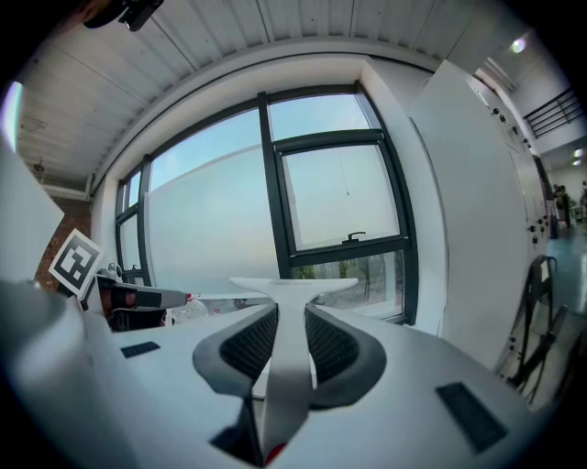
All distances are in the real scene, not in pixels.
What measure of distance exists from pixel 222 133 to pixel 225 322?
1597mm

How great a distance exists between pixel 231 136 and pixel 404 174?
1476 mm

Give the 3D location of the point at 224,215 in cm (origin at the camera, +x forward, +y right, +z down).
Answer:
(103.2, -55.5, -16.5)

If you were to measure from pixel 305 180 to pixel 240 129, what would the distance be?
2.658ft

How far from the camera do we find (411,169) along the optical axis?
27.75 inches

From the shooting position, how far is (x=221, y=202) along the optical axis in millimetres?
1040

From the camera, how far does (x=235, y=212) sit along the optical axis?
1017 millimetres

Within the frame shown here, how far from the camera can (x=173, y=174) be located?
3.747ft

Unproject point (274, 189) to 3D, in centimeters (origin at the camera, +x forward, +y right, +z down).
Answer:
(91.6, -13.2, -32.3)

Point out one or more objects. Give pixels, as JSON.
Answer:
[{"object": "squeegee", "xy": [291, 287]}]

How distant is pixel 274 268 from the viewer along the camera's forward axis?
3.157 ft

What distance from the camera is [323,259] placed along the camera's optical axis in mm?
920

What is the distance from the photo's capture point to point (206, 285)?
3.456 ft

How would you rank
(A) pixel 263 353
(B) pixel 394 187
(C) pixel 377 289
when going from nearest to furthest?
(A) pixel 263 353
(B) pixel 394 187
(C) pixel 377 289

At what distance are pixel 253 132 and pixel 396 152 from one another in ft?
3.852

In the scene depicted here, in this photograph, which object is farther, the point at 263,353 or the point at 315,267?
the point at 315,267

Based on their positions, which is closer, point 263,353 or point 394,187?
point 263,353

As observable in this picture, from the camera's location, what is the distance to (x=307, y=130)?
38.50 inches
